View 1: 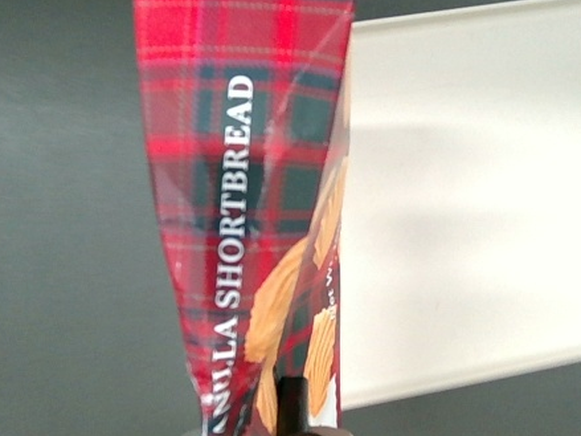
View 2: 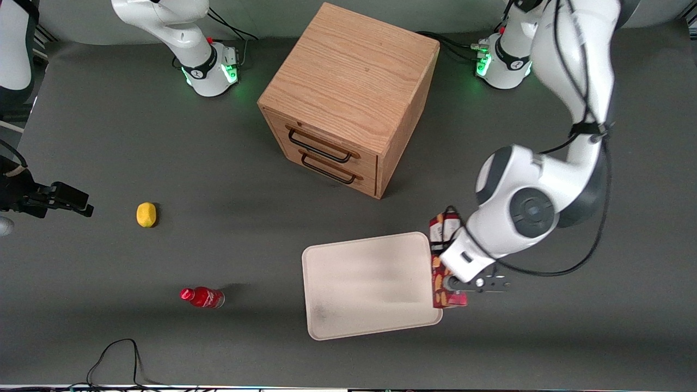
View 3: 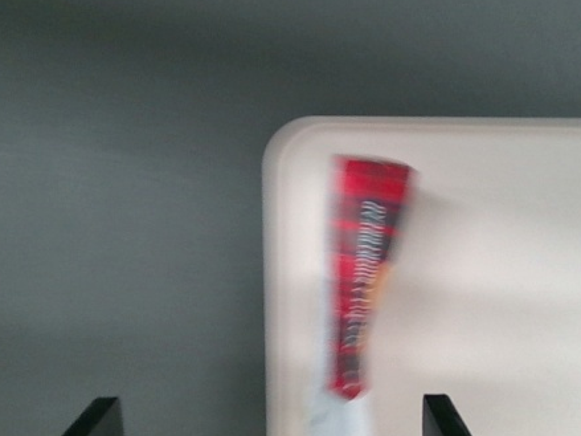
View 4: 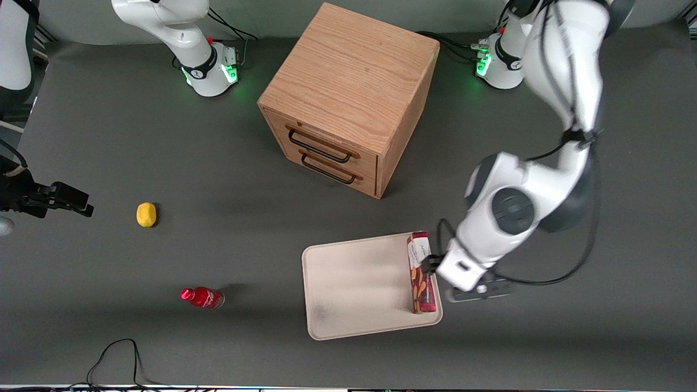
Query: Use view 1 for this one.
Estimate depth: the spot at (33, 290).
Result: Approximately 35.7 centimetres
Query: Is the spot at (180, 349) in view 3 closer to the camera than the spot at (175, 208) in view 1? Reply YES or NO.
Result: NO
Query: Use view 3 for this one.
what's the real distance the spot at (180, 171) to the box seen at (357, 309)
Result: Approximately 14.6 centimetres
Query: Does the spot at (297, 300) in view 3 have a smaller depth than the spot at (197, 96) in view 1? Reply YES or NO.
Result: NO
